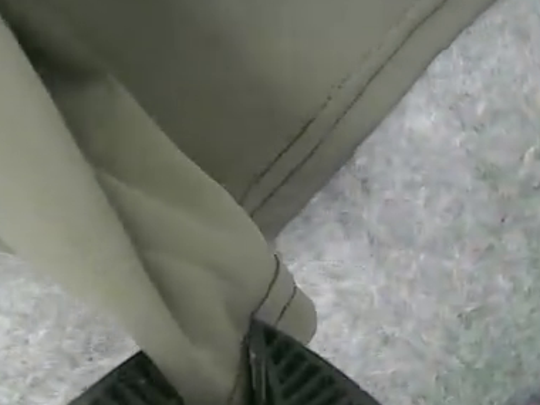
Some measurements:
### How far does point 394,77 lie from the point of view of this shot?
About 8.3 in.

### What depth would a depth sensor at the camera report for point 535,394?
About 9.9 in.

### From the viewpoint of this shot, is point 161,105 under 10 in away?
Yes.

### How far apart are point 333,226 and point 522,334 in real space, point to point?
About 3.4 in.

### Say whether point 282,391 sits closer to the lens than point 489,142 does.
Yes.

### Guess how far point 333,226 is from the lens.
About 9.0 in.

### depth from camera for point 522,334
About 9.7 in.

